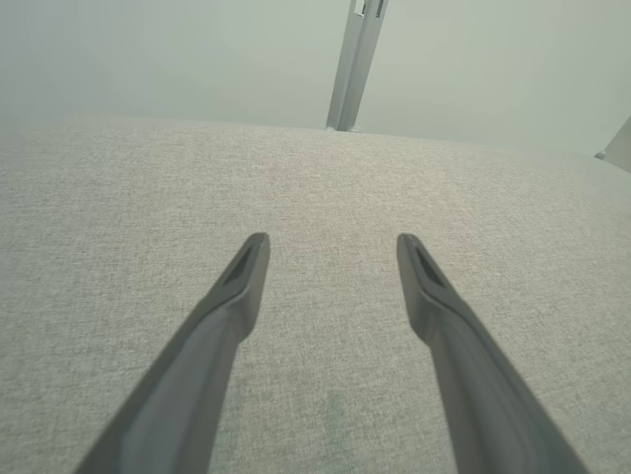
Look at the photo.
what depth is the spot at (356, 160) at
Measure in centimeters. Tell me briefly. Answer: In camera coordinates, the spot at (356, 160) has a depth of 33.3 cm.
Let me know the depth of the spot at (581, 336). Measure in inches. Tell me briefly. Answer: The spot at (581, 336) is at a depth of 8.2 in.
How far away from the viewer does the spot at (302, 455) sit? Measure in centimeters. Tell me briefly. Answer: The distance between the lens and the spot at (302, 455) is 13.8 cm.
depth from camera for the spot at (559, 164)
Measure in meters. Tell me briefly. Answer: In camera coordinates, the spot at (559, 164) has a depth of 0.460 m.
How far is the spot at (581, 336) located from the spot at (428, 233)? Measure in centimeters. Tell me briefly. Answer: The estimated distance from the spot at (428, 233) to the spot at (581, 336) is 12.2 cm.
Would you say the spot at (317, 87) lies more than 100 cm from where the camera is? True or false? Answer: False.
